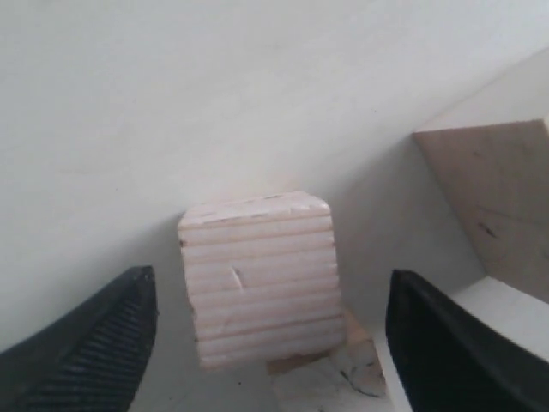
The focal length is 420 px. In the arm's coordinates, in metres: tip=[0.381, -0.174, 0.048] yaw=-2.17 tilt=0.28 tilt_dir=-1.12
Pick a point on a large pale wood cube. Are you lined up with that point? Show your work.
Large pale wood cube: pixel (260, 265)
Where the gripper would land: (269, 278)
Offset right in the image ≈ -0.003 m
Offset up in the image ≈ 0.004 m
Image right, in the arm's axes = (cos(yaw), sin(yaw)) = (cos(-2.17), sin(-2.17)) = (-0.564, -0.826)
Image up, in the arm's axes = (-sin(yaw), cos(yaw)) = (0.826, -0.564)
Move = offset right · image right + offset up · image up = -0.003 · (-0.564, -0.826) + 0.004 · (0.826, -0.564) = (0.005, 0.000) m
New position = tip + move = (0.381, -0.174) + (0.005, 0.000) = (0.386, -0.174) m
Distance to move = √(0.005² + 0.000²) = 0.005 m
Lined up (within 0.02 m)? 0.005 < 0.02, so yes
